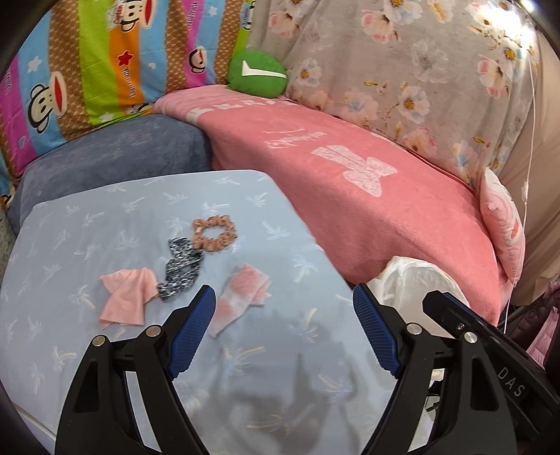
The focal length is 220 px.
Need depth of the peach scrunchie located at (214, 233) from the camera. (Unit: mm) roughly 336 mm
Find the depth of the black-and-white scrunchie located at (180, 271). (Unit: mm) roughly 259 mm
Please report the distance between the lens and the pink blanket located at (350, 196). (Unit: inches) roughly 18.0 in
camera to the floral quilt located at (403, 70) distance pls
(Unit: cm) roughly 65.9 cm
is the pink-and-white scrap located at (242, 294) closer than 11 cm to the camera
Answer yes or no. no
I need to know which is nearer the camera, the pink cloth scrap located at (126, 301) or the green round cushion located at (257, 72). the pink cloth scrap
